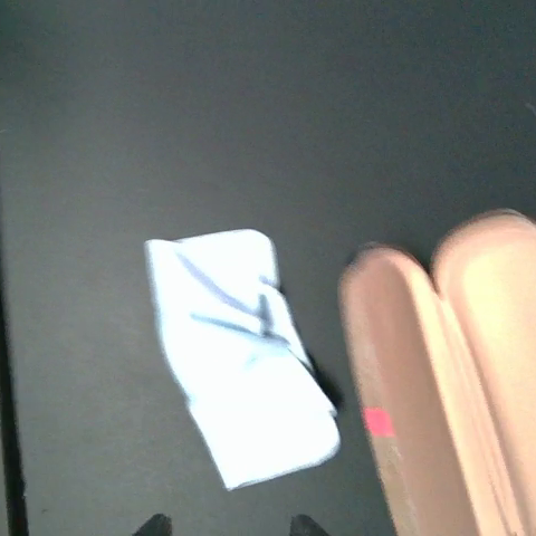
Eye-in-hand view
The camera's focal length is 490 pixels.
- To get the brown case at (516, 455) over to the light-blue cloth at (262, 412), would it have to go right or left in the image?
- left
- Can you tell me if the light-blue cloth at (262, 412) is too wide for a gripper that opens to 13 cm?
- nope
